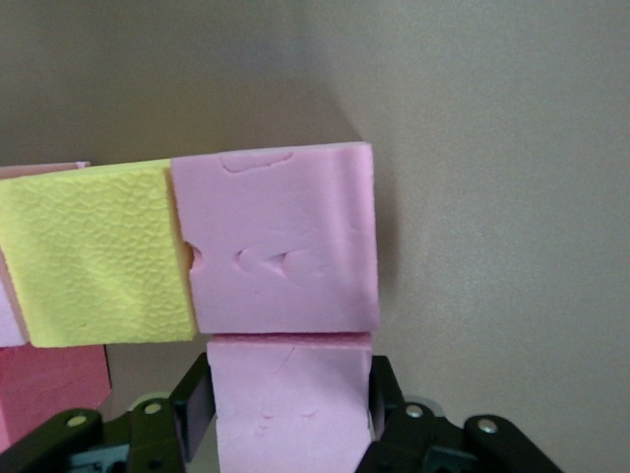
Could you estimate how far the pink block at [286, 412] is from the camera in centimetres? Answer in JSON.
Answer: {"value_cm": 14}
